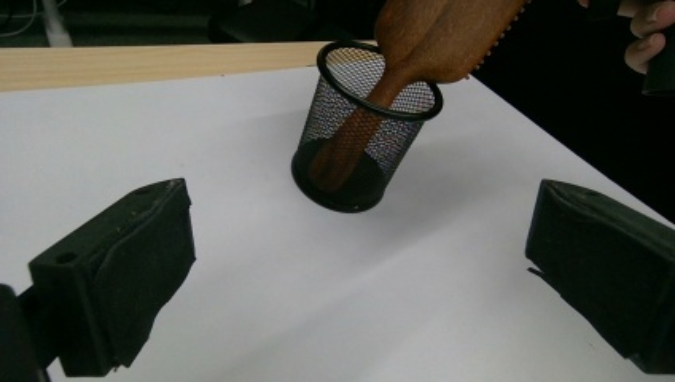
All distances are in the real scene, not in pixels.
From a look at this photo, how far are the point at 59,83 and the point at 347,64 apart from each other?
0.848ft

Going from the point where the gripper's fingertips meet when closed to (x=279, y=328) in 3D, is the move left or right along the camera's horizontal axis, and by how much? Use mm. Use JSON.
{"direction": "left", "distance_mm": 43}

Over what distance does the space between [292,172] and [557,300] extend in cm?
24.1

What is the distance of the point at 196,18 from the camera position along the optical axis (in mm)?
1763

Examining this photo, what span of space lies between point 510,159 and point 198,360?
386mm

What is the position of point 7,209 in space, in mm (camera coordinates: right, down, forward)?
(-190, 10, 198)

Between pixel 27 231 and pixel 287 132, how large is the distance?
0.197 meters

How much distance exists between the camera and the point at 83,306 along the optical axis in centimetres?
5.7

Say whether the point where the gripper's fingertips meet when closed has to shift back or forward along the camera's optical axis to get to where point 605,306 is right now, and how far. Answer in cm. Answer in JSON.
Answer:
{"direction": "back", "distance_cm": 4.5}

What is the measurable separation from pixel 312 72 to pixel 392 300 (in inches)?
11.29

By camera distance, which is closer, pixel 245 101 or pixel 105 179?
pixel 105 179

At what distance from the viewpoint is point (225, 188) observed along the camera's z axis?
0.839 feet

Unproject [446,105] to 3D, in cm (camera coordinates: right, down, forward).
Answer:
(14.4, -11.3, 45.7)

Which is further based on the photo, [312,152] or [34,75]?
[34,75]

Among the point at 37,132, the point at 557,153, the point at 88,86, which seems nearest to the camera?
the point at 37,132

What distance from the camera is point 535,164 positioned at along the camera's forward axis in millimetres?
424

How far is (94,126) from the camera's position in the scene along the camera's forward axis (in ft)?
0.845

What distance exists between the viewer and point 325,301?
218 mm

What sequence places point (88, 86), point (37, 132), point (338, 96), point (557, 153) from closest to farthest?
point (338, 96) → point (37, 132) → point (88, 86) → point (557, 153)

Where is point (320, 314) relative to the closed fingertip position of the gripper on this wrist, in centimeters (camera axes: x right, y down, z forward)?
(-2.0, 7.4, 10.1)

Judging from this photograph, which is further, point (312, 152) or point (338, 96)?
point (312, 152)

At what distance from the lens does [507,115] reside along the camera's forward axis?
0.499m

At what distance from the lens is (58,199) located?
210 mm

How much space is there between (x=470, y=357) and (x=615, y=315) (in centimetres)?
18.2

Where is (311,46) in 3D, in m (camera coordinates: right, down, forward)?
(-0.039, -0.210, 0.502)

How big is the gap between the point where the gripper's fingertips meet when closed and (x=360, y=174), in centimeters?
13.8

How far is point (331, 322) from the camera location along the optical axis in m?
0.211
